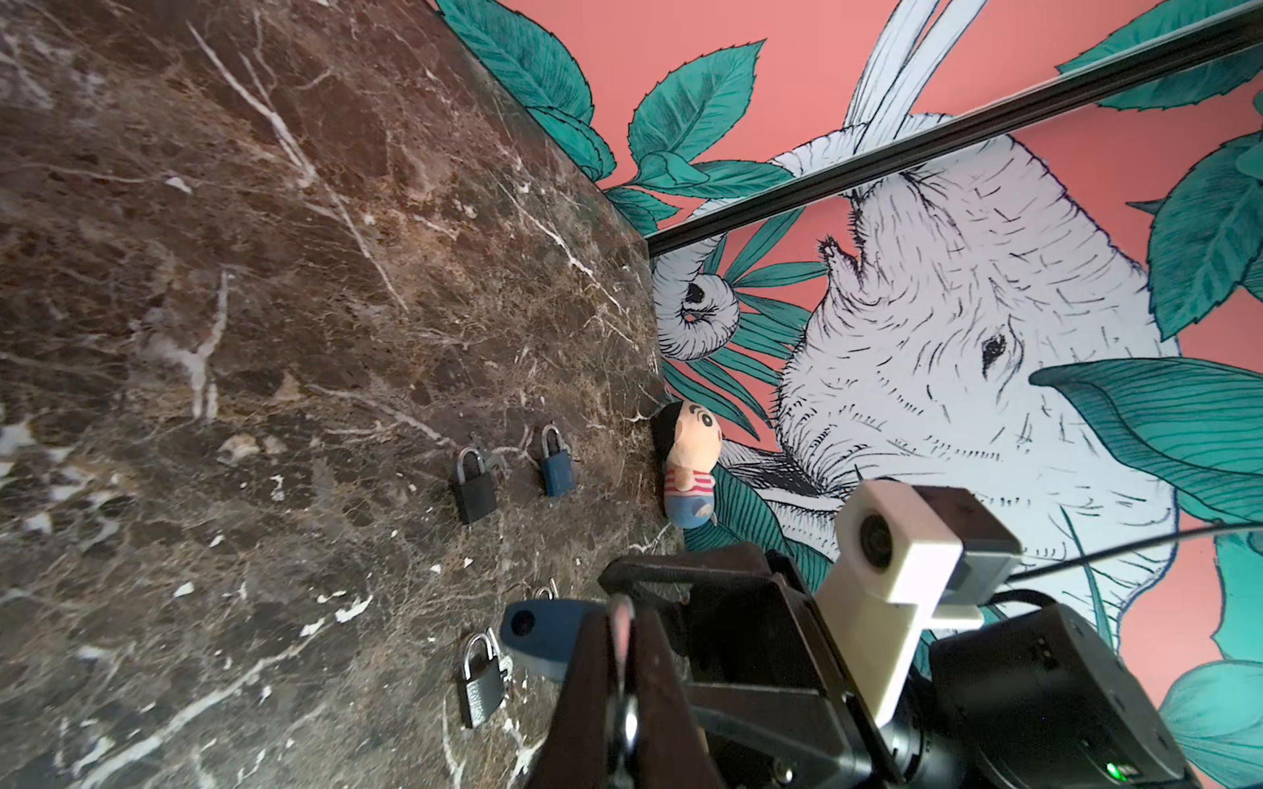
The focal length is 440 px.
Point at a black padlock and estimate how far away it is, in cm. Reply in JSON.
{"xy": [471, 488], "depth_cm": 33.1}
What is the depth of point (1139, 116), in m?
0.59
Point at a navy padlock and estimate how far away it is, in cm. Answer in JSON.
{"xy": [554, 467], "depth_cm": 42.3}
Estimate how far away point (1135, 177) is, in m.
0.58
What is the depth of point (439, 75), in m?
0.40
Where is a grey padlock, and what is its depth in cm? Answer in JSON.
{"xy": [480, 686], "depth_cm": 30.3}
